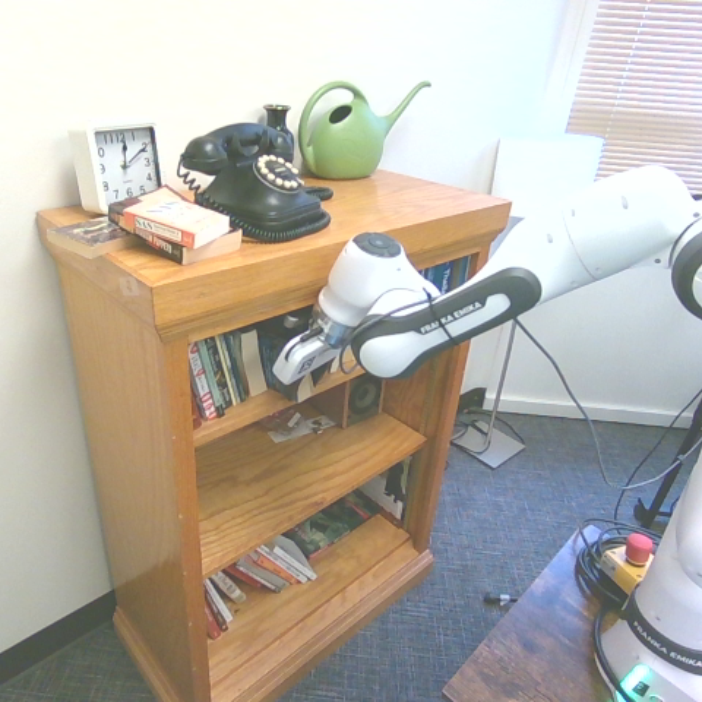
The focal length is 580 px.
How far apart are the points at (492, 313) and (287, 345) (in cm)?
32.2
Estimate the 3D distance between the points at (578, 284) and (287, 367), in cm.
42.4
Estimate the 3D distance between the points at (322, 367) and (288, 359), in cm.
15.3
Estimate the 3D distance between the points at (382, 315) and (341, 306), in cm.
9.9
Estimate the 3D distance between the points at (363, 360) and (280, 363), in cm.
17.4
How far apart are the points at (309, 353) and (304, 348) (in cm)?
1.2
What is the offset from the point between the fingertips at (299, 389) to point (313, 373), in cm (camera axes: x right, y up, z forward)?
2.7, 3.0, -0.2
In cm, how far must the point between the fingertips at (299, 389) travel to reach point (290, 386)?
5.1
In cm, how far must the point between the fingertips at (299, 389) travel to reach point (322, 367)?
6.3
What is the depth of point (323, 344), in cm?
92.0
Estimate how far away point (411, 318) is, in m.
0.741
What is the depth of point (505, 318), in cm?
69.5
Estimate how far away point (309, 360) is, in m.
0.928
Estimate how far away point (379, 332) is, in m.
0.762
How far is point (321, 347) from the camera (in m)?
0.918
